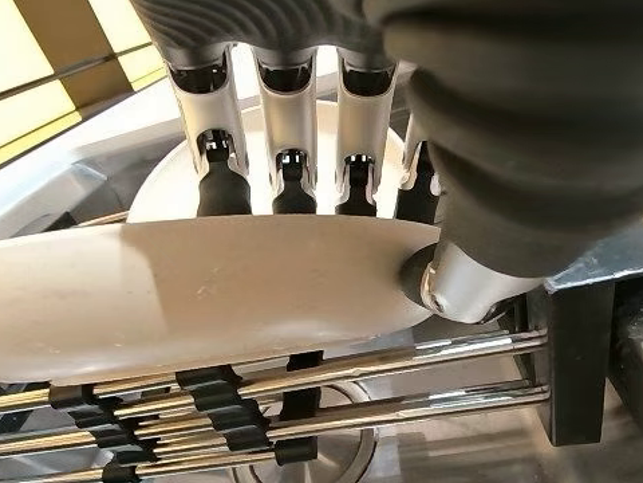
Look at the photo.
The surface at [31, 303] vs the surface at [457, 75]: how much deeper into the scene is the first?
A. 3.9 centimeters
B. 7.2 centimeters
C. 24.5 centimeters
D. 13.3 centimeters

A

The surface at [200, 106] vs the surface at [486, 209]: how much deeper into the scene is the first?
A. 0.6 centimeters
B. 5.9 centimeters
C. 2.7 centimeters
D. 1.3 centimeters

B

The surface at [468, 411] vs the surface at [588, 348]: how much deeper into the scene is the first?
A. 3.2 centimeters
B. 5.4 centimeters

A

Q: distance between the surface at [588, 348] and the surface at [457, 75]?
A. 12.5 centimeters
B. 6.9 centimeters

A

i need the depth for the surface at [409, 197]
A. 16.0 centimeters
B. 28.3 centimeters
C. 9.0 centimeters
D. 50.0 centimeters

A

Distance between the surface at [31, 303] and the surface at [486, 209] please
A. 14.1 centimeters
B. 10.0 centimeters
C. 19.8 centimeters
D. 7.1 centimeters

B

